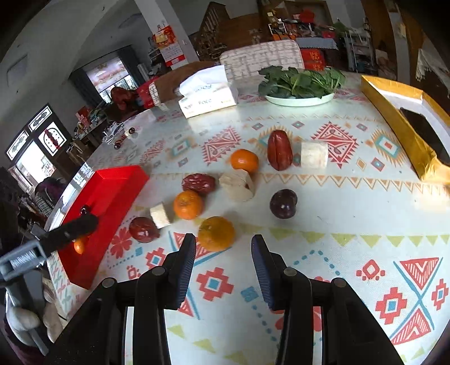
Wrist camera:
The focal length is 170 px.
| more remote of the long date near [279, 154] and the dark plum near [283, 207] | the long date |
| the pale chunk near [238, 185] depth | 17.7 cm |
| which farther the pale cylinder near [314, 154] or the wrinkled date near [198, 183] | the wrinkled date |
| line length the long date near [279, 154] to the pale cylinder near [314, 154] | 3.9 cm |
